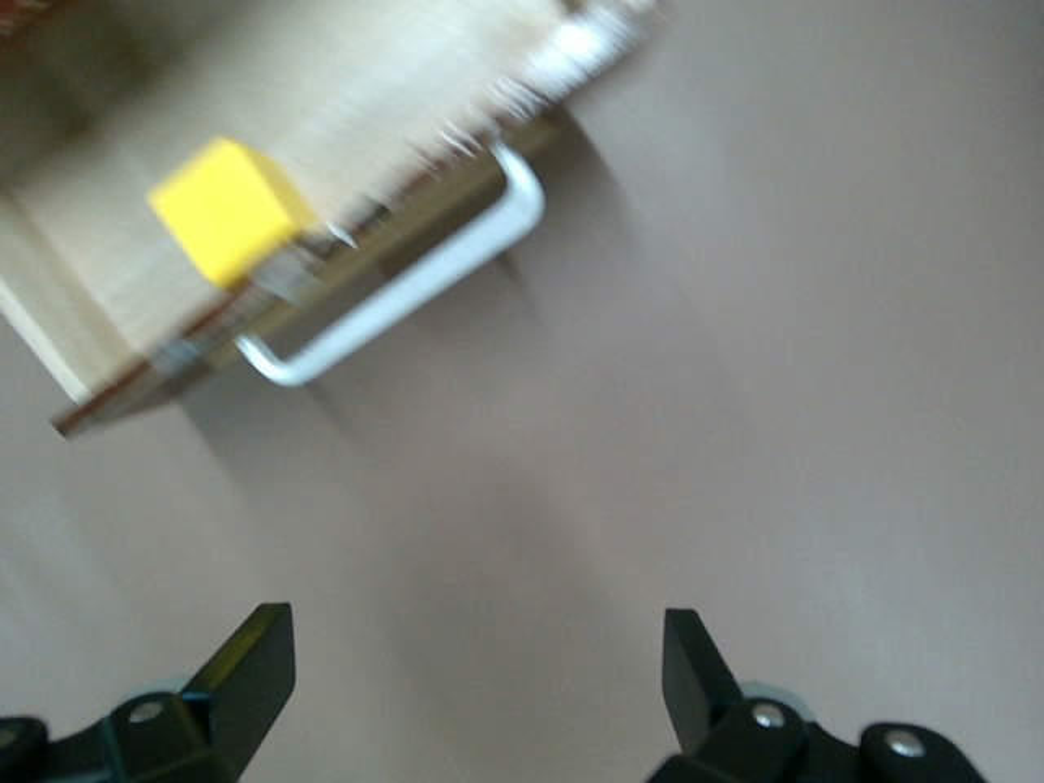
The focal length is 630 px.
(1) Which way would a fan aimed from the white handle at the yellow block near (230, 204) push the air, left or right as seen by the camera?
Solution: left
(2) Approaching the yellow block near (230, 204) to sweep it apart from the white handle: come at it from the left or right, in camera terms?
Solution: right
